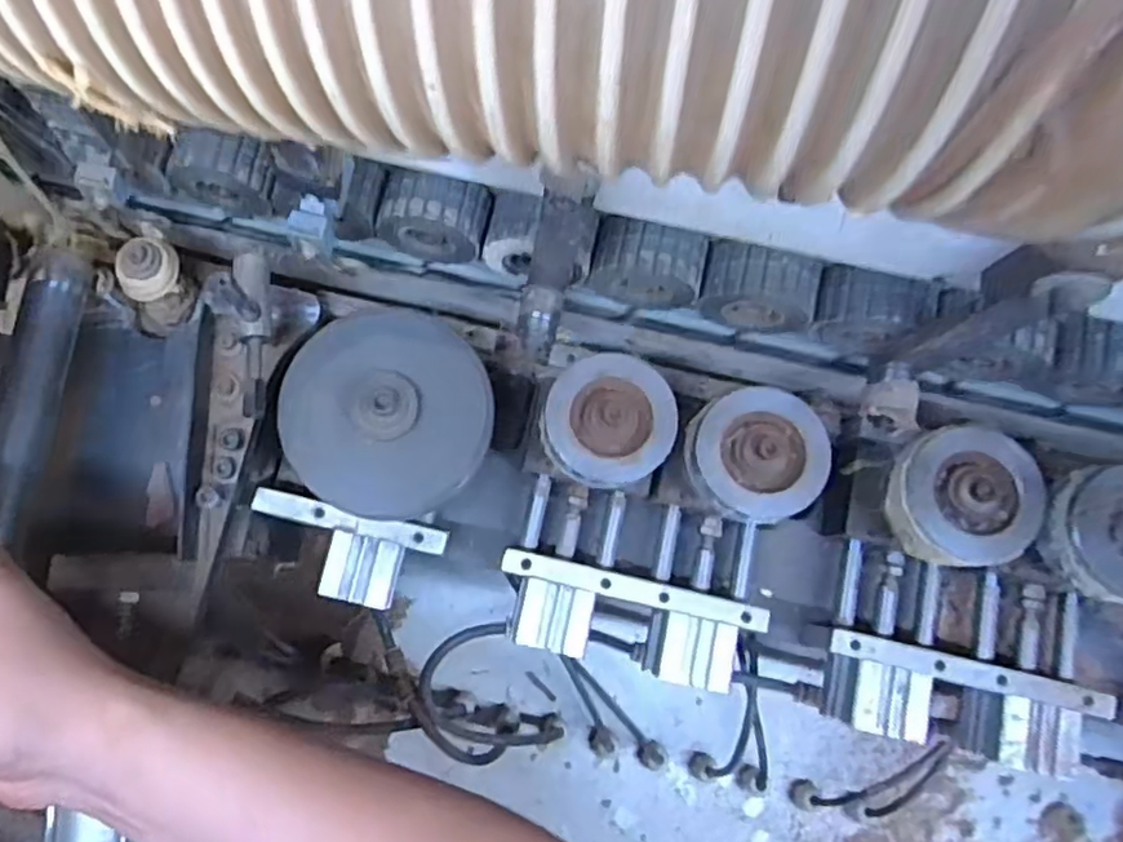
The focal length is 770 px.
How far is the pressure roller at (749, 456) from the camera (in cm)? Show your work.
Opposite edges: (683, 456), (832, 456)
True size ≈ 8.3 cm
Apparent size = 832 − 683 = 149 px
Depth = focal length × true size / apparent size = 770 × 8.3 / 149 = 42.9 cm
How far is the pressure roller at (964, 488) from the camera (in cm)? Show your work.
Opposite edges: (883, 498), (1046, 498)
True size ≈ 9.1 cm
Apparent size = 1046 − 883 = 163 px
Depth = focal length × true size / apparent size = 770 × 9.1 / 163 = 43.0 cm
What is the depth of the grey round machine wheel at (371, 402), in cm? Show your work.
Opposite edges: (275, 414), (494, 414)
True size ≈ 12.3 cm
Apparent size = 494 − 275 = 219 px
Depth = focal length × true size / apparent size = 770 × 12.3 / 219 = 43.2 cm
